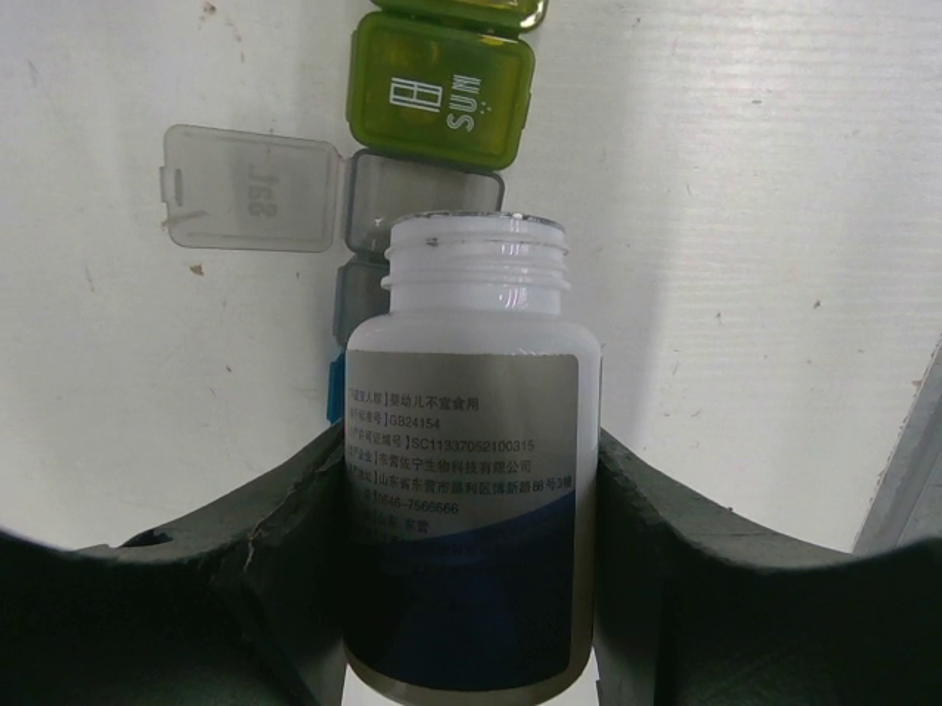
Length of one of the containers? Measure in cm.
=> 4.1cm
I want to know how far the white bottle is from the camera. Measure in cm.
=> 9.7cm
